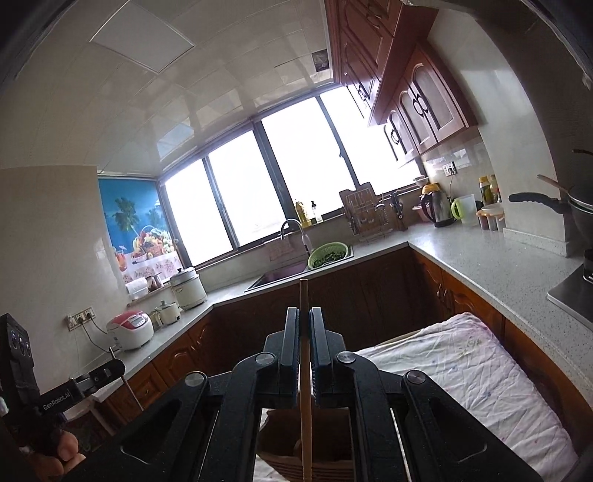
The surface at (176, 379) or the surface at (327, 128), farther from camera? The surface at (327, 128)
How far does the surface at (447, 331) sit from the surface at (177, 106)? 1.99 m
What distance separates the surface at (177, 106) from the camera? 1.25 m
